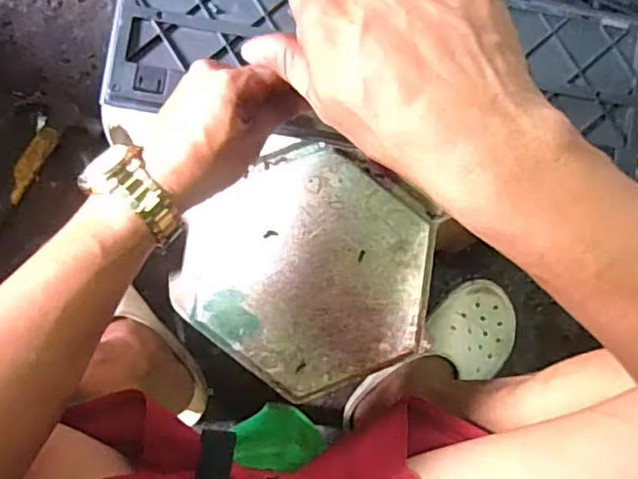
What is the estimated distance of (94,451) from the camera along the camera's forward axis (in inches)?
17.67

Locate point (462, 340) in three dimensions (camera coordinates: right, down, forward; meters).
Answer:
(0.172, 0.122, 0.714)

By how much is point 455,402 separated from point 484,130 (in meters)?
0.408

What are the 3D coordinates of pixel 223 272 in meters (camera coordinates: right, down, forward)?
(-0.080, 0.028, 0.484)

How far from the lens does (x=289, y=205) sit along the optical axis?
491 millimetres

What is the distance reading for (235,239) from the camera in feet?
1.601

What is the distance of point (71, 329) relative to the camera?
1.062ft

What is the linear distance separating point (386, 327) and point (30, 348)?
0.925ft

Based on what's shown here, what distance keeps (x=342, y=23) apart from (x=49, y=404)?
0.255 meters

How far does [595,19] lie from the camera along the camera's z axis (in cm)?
51.3

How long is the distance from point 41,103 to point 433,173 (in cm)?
61.0

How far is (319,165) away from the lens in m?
0.496

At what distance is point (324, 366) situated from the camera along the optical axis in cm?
48.5

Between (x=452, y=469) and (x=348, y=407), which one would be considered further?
(x=348, y=407)

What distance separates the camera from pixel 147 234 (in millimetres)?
351

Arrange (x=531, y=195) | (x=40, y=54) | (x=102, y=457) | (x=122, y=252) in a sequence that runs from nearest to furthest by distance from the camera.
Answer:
1. (x=531, y=195)
2. (x=122, y=252)
3. (x=102, y=457)
4. (x=40, y=54)

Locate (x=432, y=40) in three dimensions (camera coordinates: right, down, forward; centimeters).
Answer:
(4.6, -8.0, 23.8)

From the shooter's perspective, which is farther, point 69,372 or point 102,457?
point 102,457

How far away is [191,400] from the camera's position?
2.133 ft

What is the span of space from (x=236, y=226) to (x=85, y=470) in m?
0.222

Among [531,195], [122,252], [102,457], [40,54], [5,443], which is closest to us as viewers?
[531,195]

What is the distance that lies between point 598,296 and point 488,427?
1.068 feet

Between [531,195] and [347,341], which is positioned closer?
[531,195]
